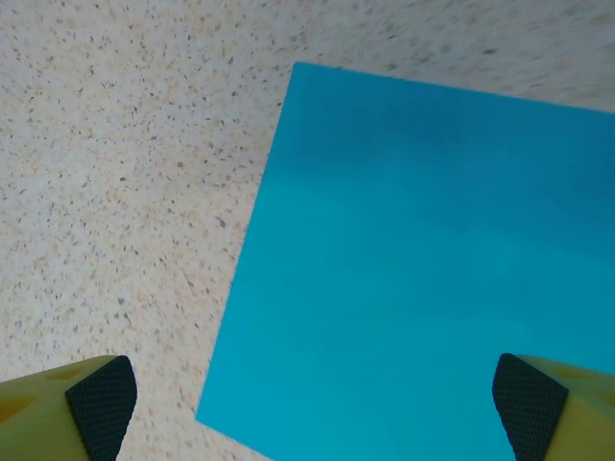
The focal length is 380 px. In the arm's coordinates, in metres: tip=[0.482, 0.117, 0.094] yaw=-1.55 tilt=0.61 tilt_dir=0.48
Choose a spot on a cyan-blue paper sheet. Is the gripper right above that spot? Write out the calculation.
Cyan-blue paper sheet: pixel (430, 237)
Going straight down, the gripper lands at: (367, 324)
Gap right in the image: about 0.029 m
Gap up in the image: about 0.038 m
Image right, in the arm's axes = (cos(yaw), sin(yaw)) = (cos(-1.55), sin(-1.55)) = (0.021, -1.000)
Image up, in the arm's axes = (-sin(yaw), cos(yaw)) = (1.000, 0.021)
Move = gap right * image right + gap up * image up = 0.029 * (0.021, -1.000) + 0.038 * (1.000, 0.021) = (0.039, -0.028) m
New position = tip + move = (0.482, 0.117) + (0.039, -0.028) = (0.521, 0.089) m
Distance to move = sqrt(0.039^2 + (-0.028)^2) = 0.048 m
Lined up (within 0.02 m)? 0.048 >= 0.02, so no
